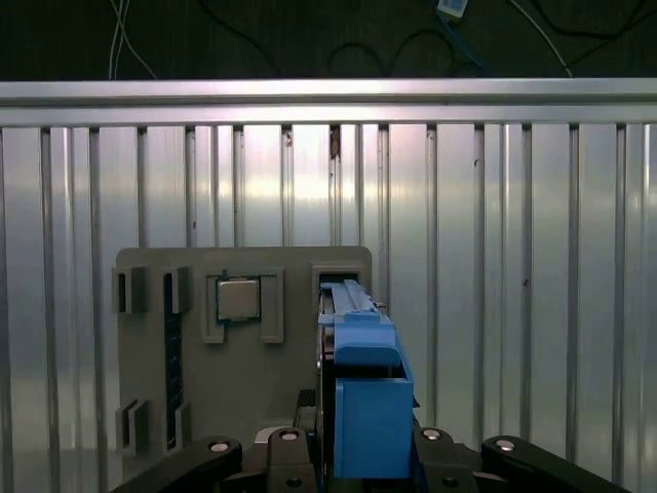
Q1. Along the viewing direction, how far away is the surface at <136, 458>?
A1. 0.329m

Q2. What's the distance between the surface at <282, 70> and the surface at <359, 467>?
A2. 1.208m

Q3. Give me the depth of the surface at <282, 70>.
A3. 1.163m

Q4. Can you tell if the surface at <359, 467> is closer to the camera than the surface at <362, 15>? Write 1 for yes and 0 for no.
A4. 1

